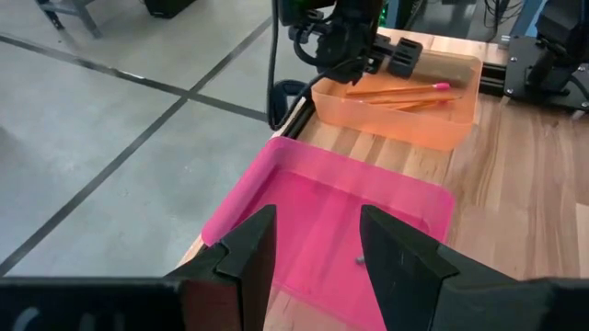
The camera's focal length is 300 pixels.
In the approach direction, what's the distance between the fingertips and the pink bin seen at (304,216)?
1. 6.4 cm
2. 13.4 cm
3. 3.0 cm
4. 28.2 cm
4
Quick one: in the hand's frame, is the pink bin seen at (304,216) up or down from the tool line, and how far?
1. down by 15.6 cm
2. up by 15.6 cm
1
